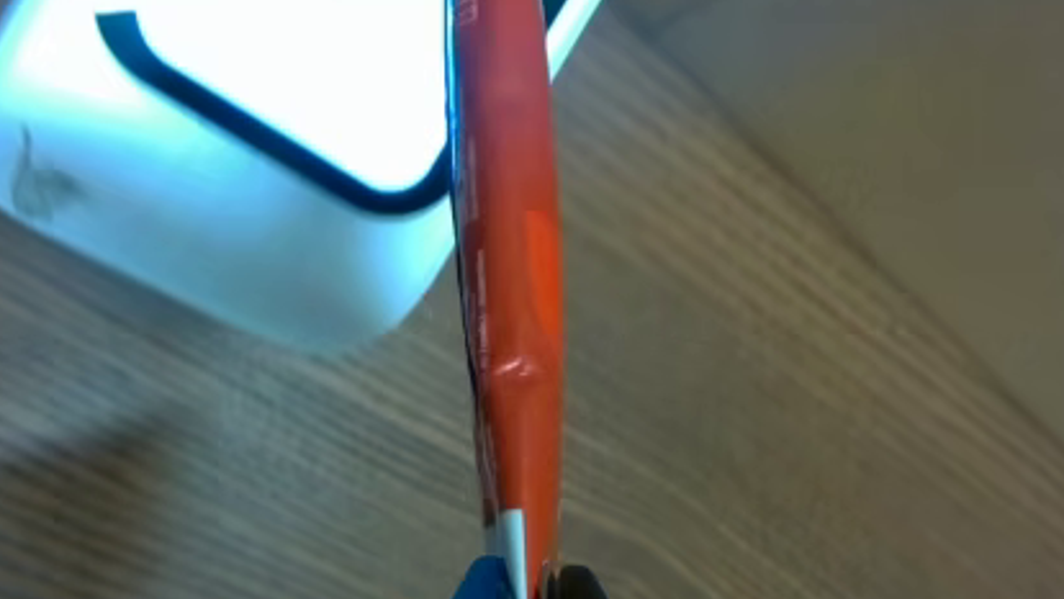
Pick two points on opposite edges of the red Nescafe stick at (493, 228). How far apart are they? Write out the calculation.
Actual span: about 1.1 cm
Edge pixels: (458, 231), (558, 224)
Apparent span = sqrt((558 - 458)^2 + (231 - 224)^2) = 100 px
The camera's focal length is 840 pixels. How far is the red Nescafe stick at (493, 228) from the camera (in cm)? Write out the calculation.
Distance from the camera = focal length * actual span / apparent span = 840 * 1.1 / 100 = 9.2 cm
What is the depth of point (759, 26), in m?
0.271
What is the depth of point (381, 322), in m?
0.176
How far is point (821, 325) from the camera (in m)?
0.323
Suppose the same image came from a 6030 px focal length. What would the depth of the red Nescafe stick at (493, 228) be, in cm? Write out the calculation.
Distance from the camera = focal length * actual span / apparent span = 6030 * 1.1 / 100 = 66.3 cm
